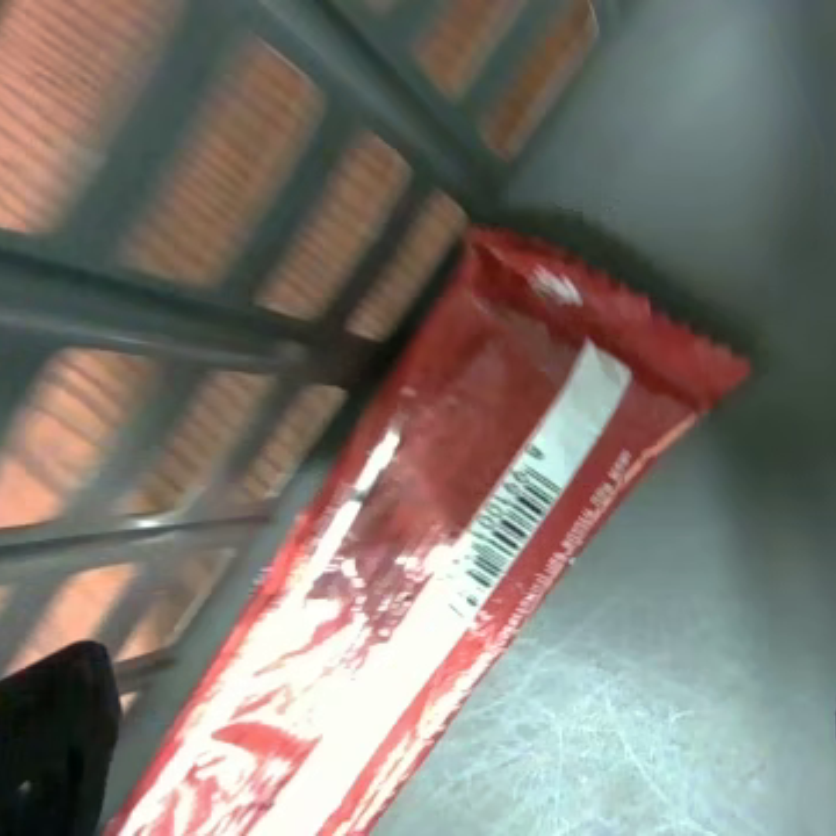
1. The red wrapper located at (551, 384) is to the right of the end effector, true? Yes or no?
yes
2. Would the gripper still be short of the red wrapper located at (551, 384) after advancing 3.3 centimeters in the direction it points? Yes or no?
yes
